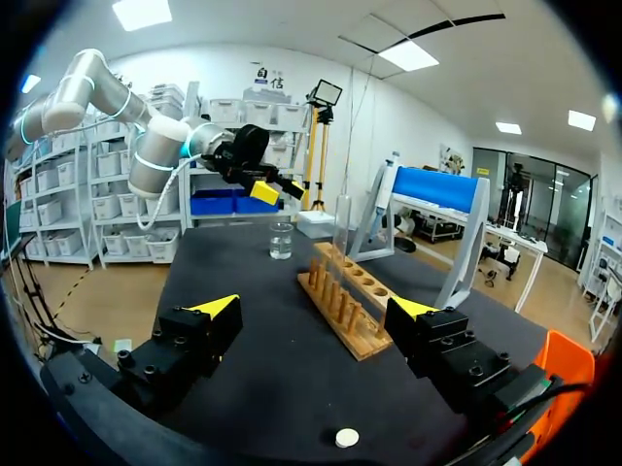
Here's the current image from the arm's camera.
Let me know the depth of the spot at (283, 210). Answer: 208.0 cm
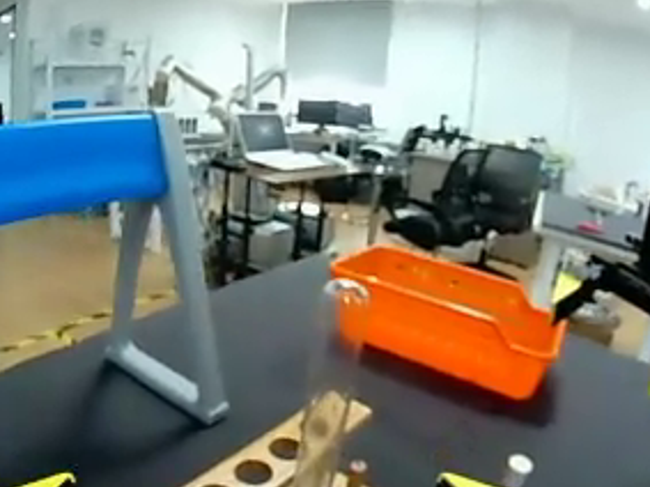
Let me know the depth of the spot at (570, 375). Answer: 58.0 cm
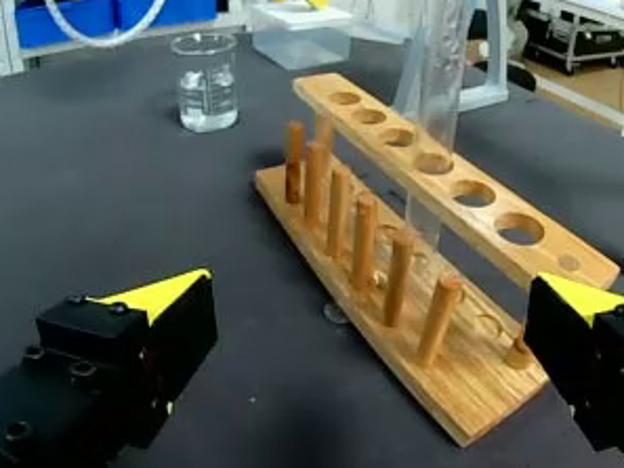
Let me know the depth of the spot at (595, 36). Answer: 263.6 cm
